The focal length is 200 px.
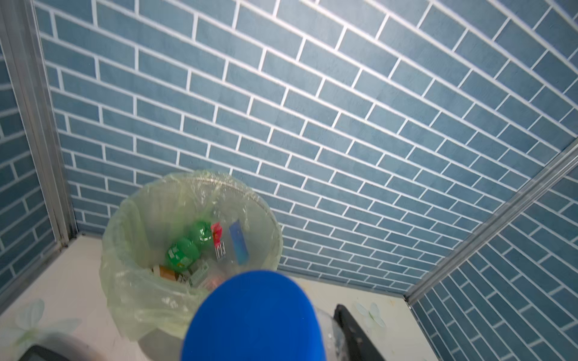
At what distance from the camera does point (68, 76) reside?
384mm

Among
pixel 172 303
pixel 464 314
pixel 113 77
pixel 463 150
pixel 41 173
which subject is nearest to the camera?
pixel 172 303

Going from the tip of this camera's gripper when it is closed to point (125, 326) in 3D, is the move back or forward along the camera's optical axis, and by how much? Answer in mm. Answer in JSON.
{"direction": "forward", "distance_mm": 130}

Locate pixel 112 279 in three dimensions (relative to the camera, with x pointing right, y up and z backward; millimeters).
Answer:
(-195, -88, -233)

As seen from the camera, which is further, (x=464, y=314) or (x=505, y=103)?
(x=464, y=314)

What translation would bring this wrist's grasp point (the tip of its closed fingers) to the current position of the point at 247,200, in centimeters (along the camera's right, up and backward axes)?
(-7.7, 4.3, -36.4)

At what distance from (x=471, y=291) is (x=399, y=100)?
26.33 inches

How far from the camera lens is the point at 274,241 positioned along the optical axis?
393 millimetres

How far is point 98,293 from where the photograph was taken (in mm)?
458

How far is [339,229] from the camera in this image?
642 millimetres

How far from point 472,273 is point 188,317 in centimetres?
89.9

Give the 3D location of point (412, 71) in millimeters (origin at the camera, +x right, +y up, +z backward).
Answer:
(267, 241, -413)

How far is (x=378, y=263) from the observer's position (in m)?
0.749

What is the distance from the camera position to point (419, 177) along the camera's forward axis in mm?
557

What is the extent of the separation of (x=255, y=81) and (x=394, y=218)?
0.543 metres

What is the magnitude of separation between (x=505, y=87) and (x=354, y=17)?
0.373 m

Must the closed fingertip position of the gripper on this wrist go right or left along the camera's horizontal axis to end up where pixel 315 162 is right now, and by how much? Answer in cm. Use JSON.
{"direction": "right", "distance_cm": 8.6}

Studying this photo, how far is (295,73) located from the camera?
15.95 inches

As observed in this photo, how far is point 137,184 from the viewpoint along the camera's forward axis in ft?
1.686

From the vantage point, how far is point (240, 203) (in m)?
0.464

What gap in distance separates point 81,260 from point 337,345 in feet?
2.203

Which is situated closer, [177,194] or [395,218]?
[177,194]

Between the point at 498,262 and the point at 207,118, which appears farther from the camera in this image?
the point at 498,262

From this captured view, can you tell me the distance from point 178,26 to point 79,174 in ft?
1.314

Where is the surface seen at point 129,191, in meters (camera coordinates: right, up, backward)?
(-0.390, 0.014, -0.522)

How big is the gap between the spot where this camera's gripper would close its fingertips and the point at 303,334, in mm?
32

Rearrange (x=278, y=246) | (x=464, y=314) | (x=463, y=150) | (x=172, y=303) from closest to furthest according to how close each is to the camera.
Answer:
(x=172, y=303) < (x=278, y=246) < (x=463, y=150) < (x=464, y=314)
